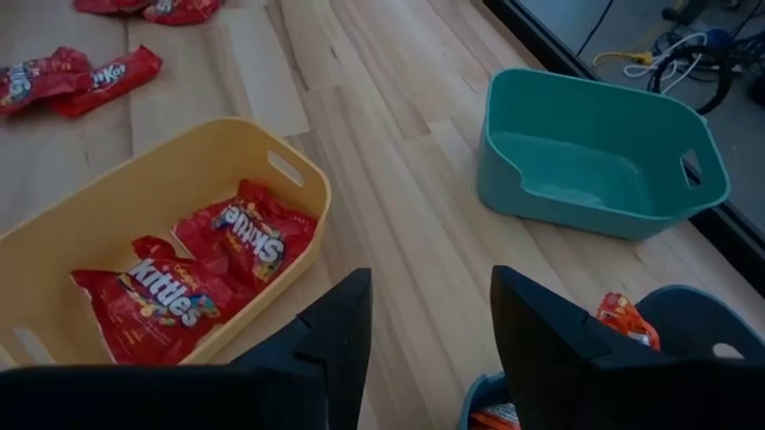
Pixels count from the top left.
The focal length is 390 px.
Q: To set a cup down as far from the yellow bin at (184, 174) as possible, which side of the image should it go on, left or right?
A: right
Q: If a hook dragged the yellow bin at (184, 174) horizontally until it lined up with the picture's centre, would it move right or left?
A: right
